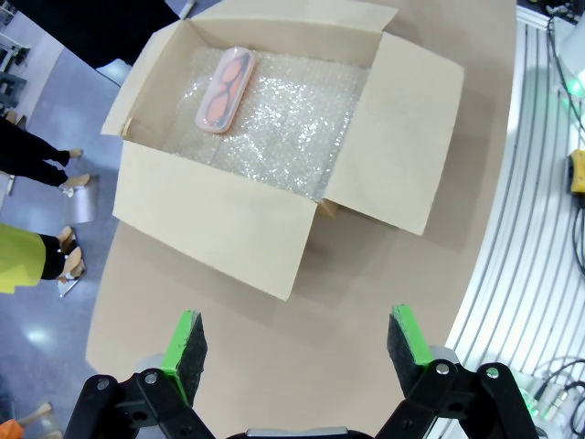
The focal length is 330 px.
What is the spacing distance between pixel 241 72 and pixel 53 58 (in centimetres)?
335.0

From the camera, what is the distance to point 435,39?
18.06 inches

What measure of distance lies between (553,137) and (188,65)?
0.731 metres

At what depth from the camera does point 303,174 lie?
1.571 ft

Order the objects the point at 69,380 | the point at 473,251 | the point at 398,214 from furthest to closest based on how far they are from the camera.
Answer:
1. the point at 69,380
2. the point at 473,251
3. the point at 398,214

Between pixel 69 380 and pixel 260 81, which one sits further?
pixel 69 380

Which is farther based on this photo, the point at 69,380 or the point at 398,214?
the point at 69,380

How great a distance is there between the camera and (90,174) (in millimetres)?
1907

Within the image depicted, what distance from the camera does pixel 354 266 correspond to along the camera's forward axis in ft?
1.476

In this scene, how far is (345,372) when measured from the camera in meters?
0.429

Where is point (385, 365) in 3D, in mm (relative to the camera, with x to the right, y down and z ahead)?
(128, 193, 415)

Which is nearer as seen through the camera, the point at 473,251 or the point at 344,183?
the point at 344,183

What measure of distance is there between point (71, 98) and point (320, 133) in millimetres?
2665

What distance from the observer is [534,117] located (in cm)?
51.9

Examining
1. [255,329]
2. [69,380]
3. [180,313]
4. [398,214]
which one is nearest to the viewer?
[398,214]

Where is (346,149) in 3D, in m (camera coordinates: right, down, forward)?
(0.062, -0.084, 0.362)

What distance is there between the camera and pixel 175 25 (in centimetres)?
50.2

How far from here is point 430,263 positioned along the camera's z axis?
1.372 ft

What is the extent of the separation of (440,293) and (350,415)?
0.705 feet

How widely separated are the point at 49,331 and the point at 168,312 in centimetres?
203.7

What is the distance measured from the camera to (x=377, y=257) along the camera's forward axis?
443 mm

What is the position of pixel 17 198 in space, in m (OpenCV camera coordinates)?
(-2.418, -0.234, 2.199)

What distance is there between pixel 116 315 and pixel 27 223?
2.349 meters
